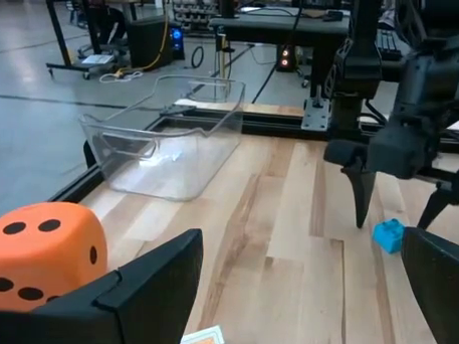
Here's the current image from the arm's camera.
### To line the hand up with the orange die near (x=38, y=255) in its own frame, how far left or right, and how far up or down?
Move the gripper 19.9 centimeters left and 8.6 centimeters down.

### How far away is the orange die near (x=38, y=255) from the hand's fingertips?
About 25.0 centimeters straight-line.

